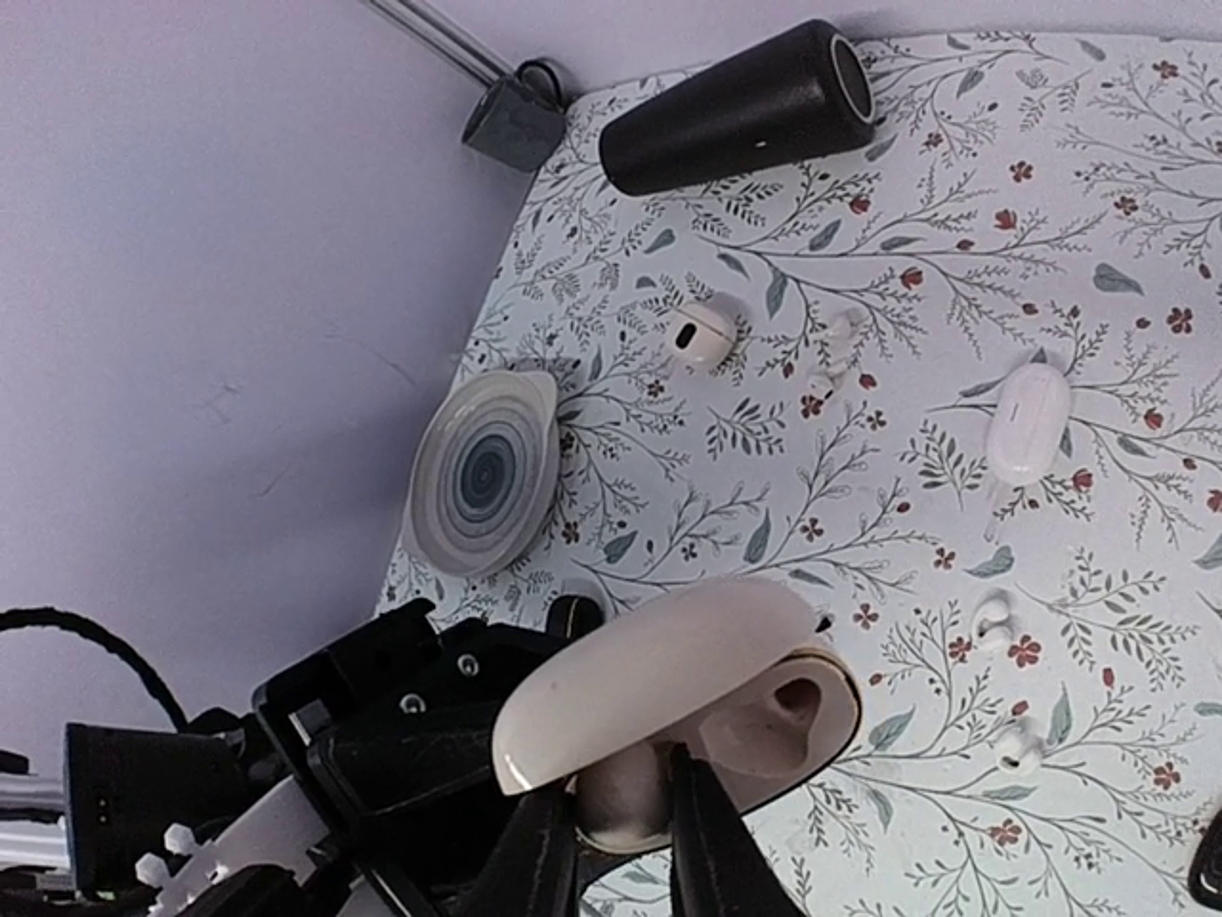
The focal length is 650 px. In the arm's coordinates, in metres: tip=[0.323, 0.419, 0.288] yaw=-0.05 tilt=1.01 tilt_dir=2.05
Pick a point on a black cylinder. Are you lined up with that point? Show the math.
Black cylinder: pixel (791, 100)
Spot straight below the gripper: (953, 701)
Offset right in the picture ~ -0.004 m
Offset up in the picture ~ 0.365 m
Picture right, in the arm's axes = (cos(yaw), sin(yaw)) = (cos(-0.05), sin(-0.05)) = (0.999, -0.050)
Picture up, in the arm's axes = (-sin(yaw), cos(yaw)) = (0.050, 0.999)
Move = offset right * picture right + offset up * picture up = -0.004 * (0.999, -0.050) + 0.365 * (0.050, 0.999) = (0.014, 0.365) m
Target = tip + move = (0.323, 0.419) + (0.014, 0.365) = (0.337, 0.784) m
Distance to move = sqrt(0.014**2 + 0.365**2) = 0.365 m
Lined up (within 0.02 m)? 0.365 >= 0.02, so no
